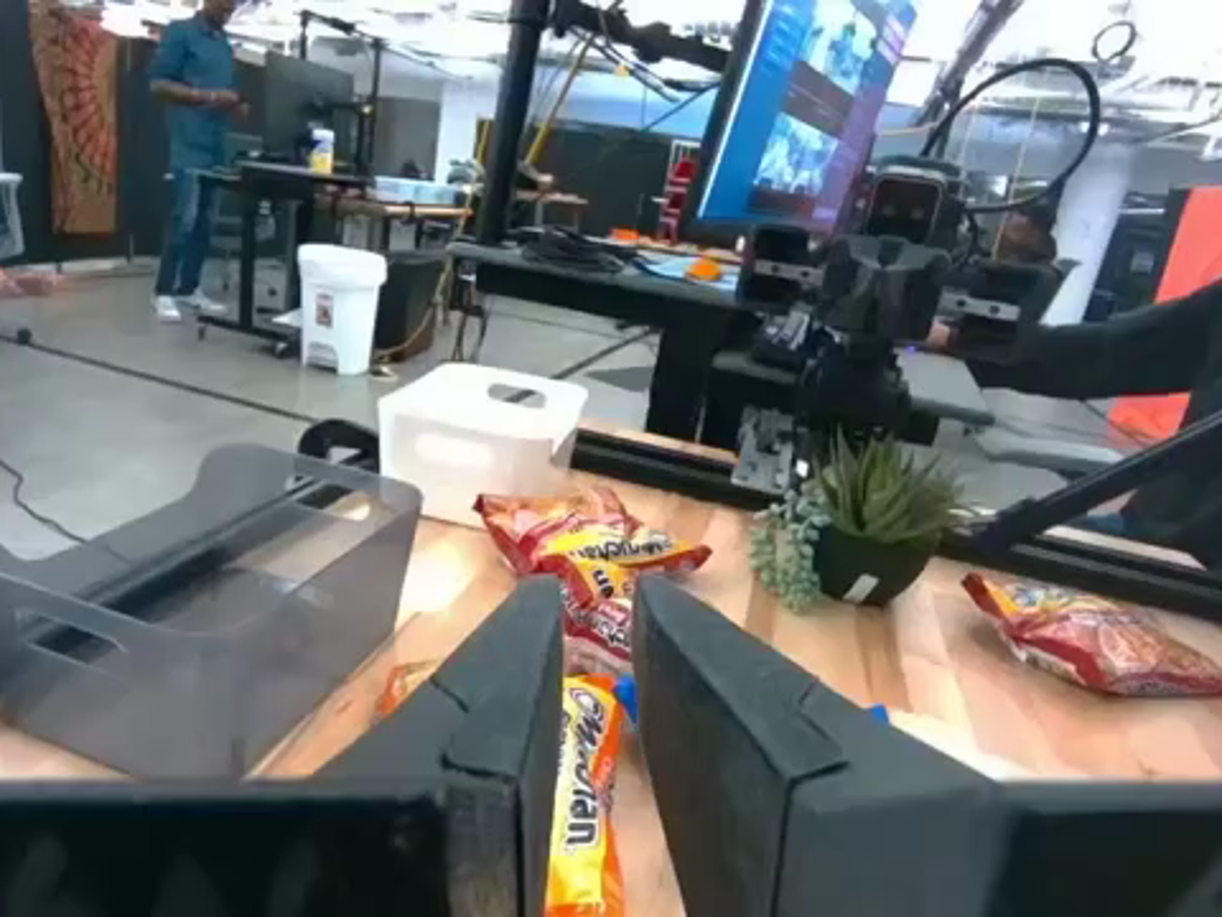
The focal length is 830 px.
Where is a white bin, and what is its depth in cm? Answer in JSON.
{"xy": [344, 271], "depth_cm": 388.7}
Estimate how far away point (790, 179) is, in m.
1.160
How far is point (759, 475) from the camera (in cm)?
78.1
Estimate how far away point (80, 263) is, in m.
5.232
